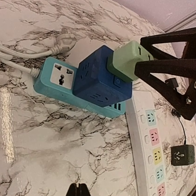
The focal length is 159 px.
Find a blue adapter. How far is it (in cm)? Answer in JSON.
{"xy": [100, 81], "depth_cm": 17.8}
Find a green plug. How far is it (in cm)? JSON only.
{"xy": [126, 60], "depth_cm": 16.1}
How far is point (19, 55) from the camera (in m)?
0.214
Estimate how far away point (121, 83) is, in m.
0.192
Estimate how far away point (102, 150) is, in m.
0.265
